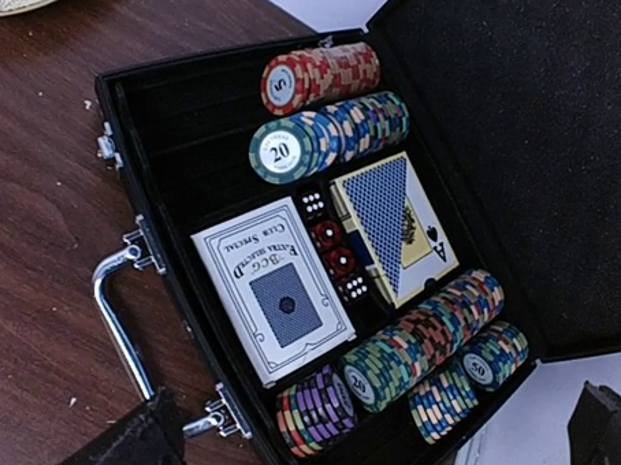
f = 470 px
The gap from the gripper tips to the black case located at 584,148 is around 9.0 in.
